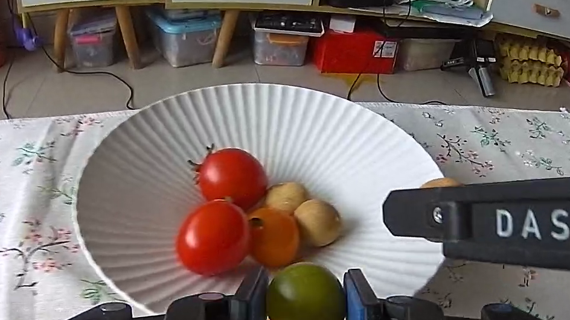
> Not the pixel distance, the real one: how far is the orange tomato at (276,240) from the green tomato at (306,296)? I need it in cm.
I'd say 9.5 cm.
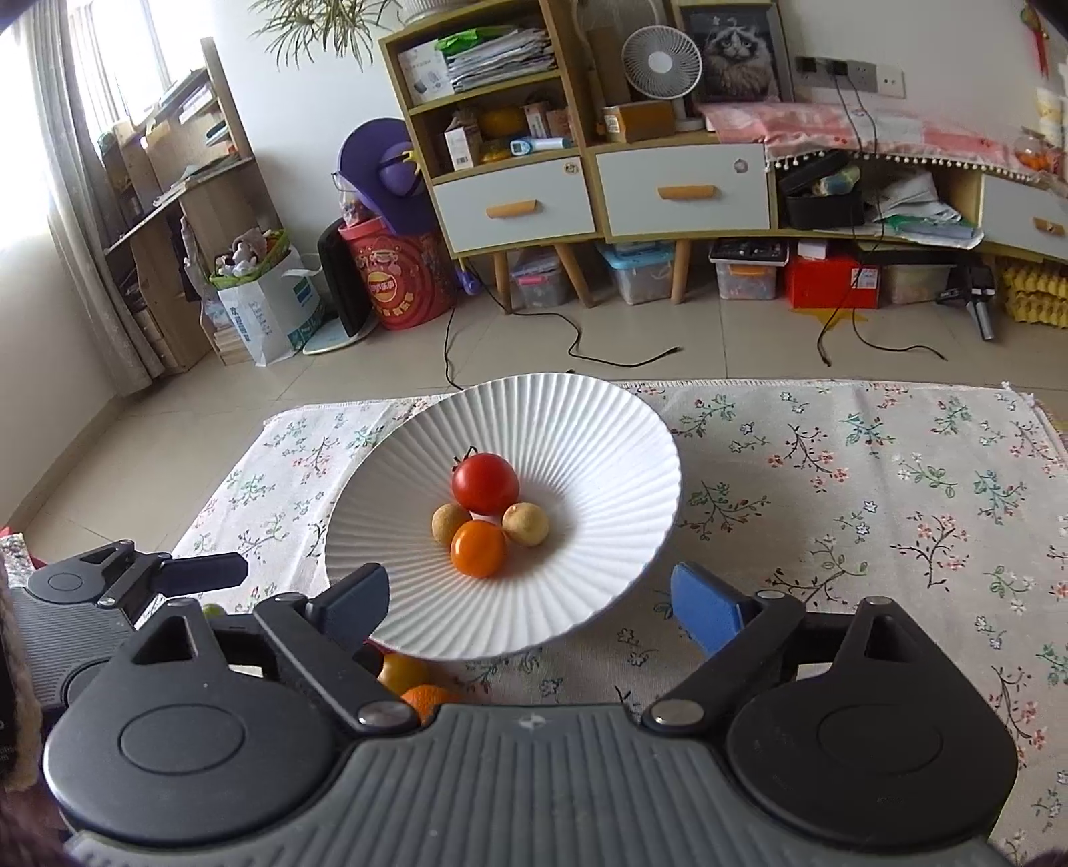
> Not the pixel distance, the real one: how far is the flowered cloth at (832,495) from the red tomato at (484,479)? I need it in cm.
I'd say 21.6 cm.
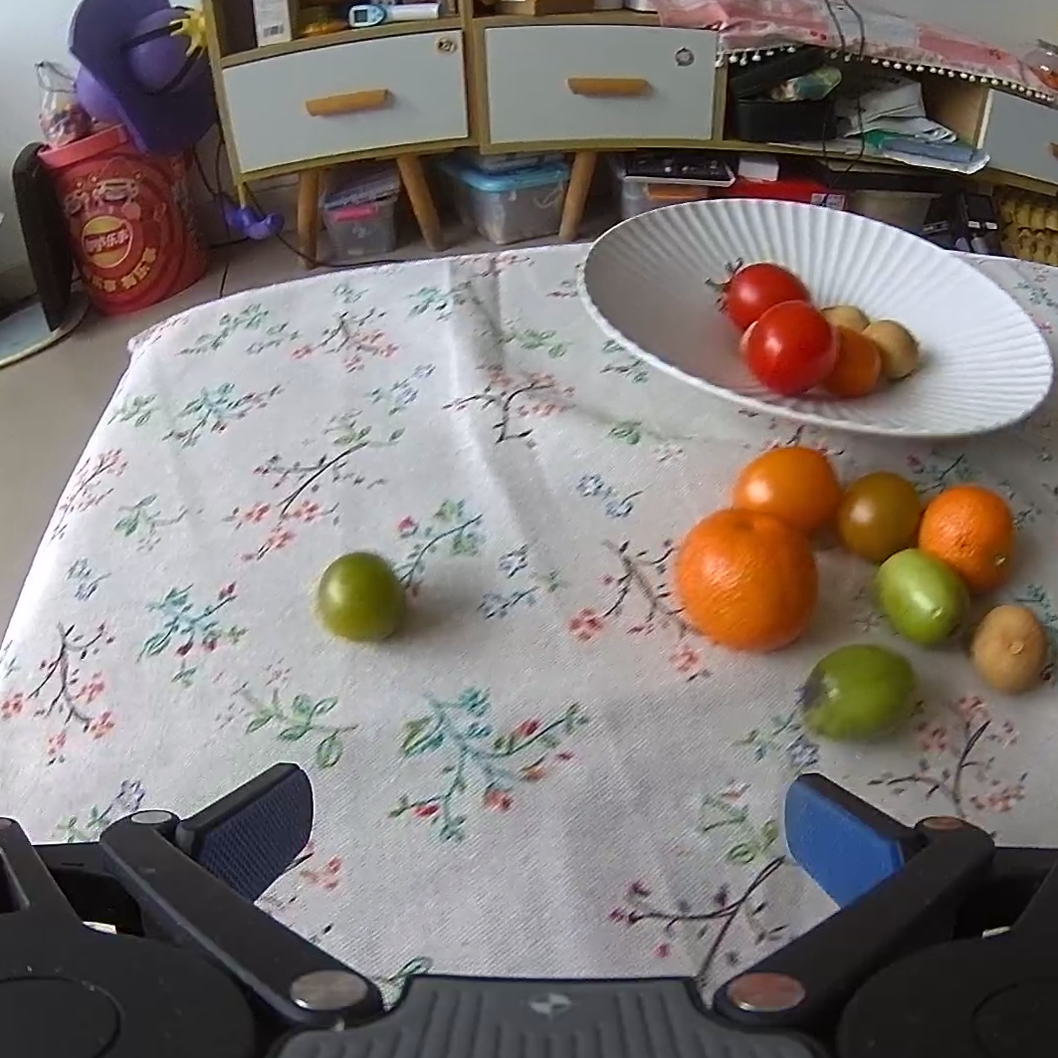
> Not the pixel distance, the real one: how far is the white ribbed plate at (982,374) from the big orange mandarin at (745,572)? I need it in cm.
I'd say 17.6 cm.
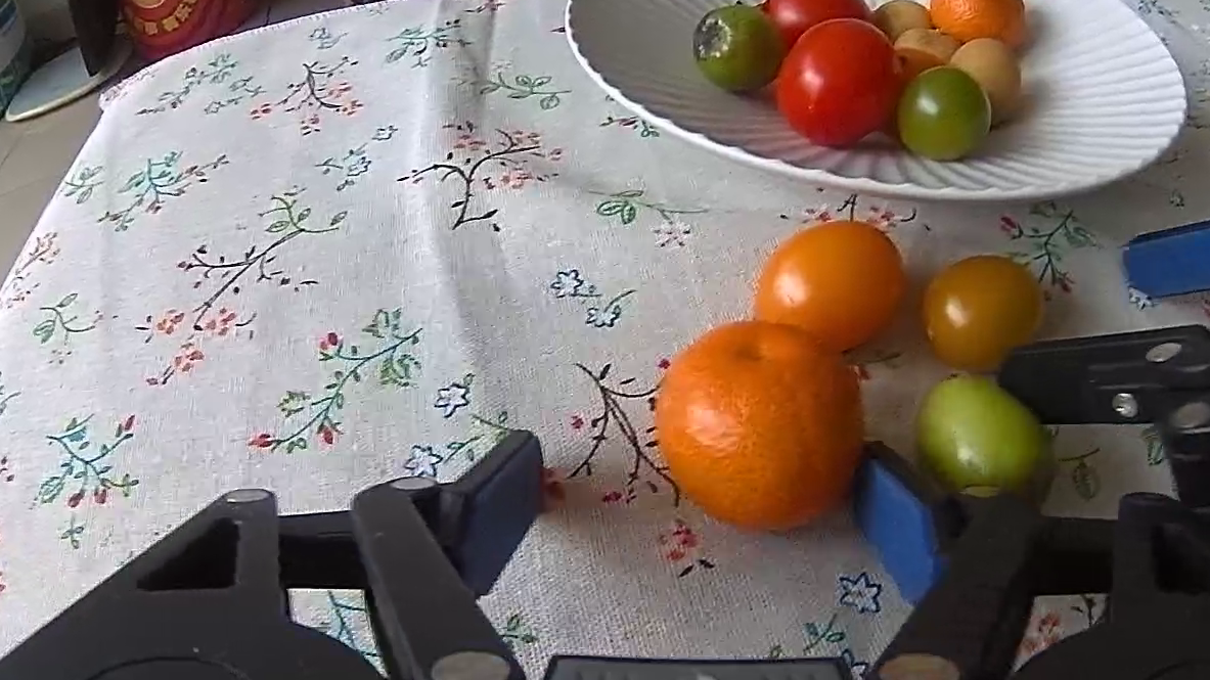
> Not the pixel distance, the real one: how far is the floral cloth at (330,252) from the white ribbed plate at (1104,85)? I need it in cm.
I'd say 26.1 cm.
